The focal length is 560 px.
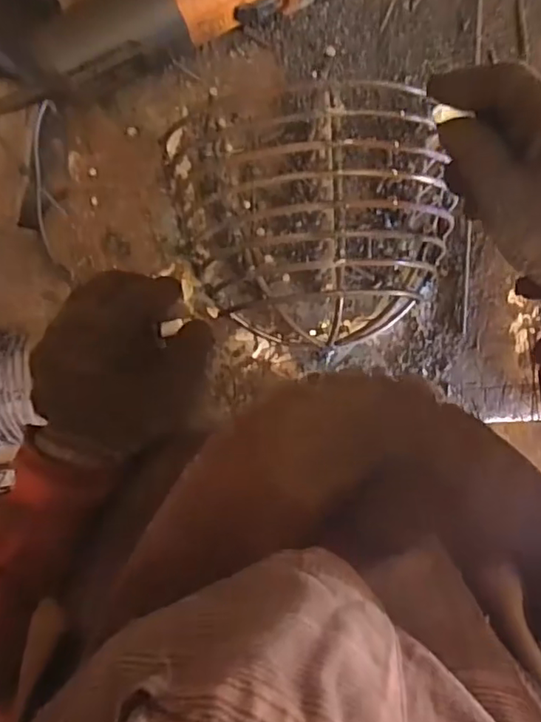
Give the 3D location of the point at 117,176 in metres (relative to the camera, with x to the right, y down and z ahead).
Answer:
(-0.124, -0.151, 0.449)

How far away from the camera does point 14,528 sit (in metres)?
0.374

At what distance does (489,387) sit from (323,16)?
35.2cm

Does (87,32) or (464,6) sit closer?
(87,32)

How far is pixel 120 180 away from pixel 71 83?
3.09 inches

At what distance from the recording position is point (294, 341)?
1.554 feet

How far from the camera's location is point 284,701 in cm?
12.3

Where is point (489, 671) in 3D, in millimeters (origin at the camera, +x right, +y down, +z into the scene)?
(70, 98, 181)

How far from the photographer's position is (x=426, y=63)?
0.455 m

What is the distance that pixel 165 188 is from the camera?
454 millimetres

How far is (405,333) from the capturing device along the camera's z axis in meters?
0.481

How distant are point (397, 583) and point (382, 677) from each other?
0.082 metres

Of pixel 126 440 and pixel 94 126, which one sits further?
pixel 94 126

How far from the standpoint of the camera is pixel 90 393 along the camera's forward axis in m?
0.408

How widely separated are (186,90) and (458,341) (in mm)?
316

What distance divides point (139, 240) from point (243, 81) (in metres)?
0.159

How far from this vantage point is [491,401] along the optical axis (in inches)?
19.34

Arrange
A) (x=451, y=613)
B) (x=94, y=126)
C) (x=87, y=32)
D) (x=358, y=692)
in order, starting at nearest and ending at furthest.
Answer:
(x=358, y=692), (x=451, y=613), (x=87, y=32), (x=94, y=126)

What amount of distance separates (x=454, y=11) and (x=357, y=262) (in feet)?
0.772

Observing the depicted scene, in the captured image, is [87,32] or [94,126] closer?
[87,32]

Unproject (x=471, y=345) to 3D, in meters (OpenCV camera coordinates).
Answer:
(0.180, -0.015, 0.487)

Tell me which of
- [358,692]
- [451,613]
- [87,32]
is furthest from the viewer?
[87,32]

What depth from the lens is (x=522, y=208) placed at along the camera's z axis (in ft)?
0.932
